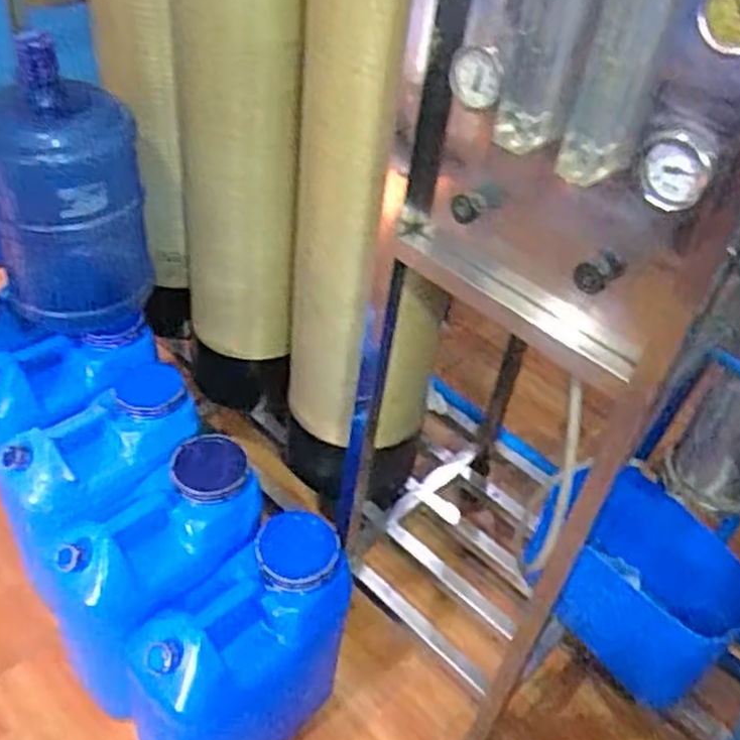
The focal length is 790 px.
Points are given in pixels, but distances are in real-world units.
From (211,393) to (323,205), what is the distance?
0.624 metres

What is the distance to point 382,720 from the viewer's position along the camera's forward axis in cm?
135.3

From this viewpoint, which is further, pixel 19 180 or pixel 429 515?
pixel 429 515

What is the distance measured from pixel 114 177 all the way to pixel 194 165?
0.545ft

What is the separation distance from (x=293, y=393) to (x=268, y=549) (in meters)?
0.360

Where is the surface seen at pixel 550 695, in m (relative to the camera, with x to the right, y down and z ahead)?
(0.320, 0.574, 1.405)

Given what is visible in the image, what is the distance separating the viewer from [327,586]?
3.599 ft

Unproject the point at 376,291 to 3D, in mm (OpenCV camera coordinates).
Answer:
(10, -115, 1155)

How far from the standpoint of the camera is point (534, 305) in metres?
0.865

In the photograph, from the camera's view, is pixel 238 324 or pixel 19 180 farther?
pixel 238 324

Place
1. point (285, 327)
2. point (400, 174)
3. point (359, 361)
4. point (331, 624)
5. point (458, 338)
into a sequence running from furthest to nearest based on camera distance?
point (458, 338)
point (285, 327)
point (359, 361)
point (331, 624)
point (400, 174)

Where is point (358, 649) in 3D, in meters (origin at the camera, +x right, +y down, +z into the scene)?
(-0.020, 0.496, 1.409)

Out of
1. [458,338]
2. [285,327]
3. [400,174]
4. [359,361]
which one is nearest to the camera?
[400,174]

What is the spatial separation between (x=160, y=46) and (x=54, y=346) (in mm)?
539

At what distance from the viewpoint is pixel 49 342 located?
4.514ft

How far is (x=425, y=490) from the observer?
1531mm

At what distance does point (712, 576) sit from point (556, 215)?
0.715 metres

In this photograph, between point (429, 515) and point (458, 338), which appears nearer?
point (429, 515)

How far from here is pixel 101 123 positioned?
1.173 m

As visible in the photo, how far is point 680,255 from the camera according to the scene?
0.731m

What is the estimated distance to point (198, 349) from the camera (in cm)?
161.0

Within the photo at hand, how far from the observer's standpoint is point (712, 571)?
1.216 m

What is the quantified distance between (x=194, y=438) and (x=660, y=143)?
2.712 ft
